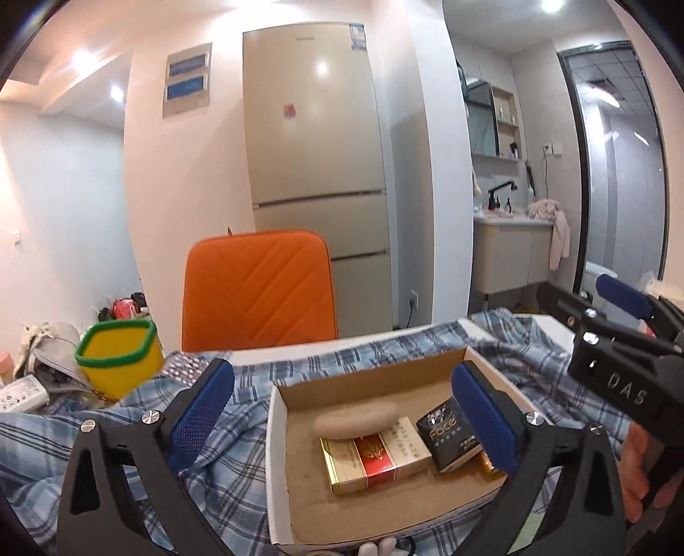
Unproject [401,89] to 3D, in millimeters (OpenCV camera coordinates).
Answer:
(332, -1070, 1115)

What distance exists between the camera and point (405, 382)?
0.296 m

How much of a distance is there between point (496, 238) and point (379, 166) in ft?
2.483

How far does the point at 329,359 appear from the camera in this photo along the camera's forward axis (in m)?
0.383

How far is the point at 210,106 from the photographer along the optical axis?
113.7 centimetres

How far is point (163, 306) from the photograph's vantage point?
1459mm

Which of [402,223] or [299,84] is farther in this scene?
[402,223]

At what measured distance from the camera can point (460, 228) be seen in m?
1.174

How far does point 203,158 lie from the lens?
123.6 cm

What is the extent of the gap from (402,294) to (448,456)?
1.499 meters

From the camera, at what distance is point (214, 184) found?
1.300 meters

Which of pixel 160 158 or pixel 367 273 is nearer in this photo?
pixel 367 273

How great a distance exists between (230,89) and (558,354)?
1799 millimetres

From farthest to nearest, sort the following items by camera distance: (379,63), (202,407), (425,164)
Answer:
1. (379,63)
2. (425,164)
3. (202,407)

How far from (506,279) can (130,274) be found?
3710 millimetres

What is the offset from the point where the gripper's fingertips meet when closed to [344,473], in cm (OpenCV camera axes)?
(0.3, 12.0, 4.6)

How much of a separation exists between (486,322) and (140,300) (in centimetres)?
300.2

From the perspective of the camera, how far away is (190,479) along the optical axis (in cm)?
15.8

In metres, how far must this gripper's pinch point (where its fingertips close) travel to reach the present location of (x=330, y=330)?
0.326

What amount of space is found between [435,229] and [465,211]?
0.193m

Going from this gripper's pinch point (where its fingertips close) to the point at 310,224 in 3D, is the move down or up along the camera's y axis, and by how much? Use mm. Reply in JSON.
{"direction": "up", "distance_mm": 267}

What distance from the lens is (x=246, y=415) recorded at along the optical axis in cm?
26.0

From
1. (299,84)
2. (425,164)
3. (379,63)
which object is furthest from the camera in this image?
(379,63)

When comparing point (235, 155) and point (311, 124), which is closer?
point (311, 124)

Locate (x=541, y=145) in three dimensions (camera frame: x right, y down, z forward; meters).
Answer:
(1.555, -1.082, 1.364)

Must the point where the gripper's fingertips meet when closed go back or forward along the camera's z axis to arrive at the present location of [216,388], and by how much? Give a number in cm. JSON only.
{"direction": "back", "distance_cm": 4.2}

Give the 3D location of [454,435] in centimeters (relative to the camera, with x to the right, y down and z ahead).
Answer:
(10.2, 13.4, 19.2)
